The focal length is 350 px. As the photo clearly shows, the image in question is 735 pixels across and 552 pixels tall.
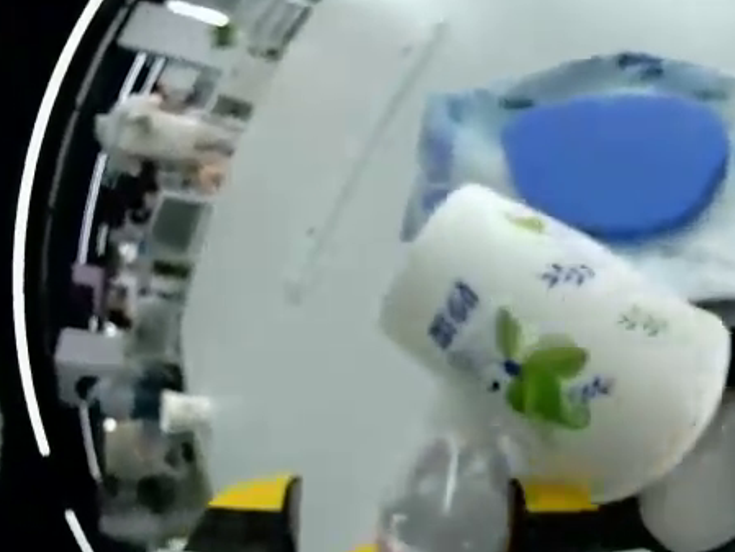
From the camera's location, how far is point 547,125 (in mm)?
146

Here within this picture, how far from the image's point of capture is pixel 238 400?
0.42 metres

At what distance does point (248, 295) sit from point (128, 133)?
2.15 metres

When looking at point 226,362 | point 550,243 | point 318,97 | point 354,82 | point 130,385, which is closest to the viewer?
point 550,243

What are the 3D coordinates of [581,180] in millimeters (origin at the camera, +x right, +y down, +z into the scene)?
(91, -45, 127)

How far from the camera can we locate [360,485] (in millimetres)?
209

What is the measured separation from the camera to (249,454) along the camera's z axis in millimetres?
370

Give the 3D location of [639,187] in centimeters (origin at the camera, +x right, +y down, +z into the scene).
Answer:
(10.7, -4.1, 10.6)

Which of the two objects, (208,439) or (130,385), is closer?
(208,439)

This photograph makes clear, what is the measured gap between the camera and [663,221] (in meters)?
0.10

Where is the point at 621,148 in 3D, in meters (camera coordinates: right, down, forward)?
(0.106, -0.060, 0.114)

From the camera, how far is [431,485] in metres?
0.11

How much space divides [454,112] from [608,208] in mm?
111

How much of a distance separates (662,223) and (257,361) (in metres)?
0.39

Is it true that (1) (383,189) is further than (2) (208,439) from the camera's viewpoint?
No

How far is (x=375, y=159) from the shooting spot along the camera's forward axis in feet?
0.91

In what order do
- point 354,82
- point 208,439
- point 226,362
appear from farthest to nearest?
point 208,439 > point 226,362 > point 354,82

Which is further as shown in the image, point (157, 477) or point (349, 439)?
point (157, 477)

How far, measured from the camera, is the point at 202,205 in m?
1.88

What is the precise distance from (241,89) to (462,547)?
3003 mm

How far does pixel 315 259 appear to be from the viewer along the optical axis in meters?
0.32

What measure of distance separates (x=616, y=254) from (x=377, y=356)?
158 millimetres

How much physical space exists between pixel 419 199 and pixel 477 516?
167mm
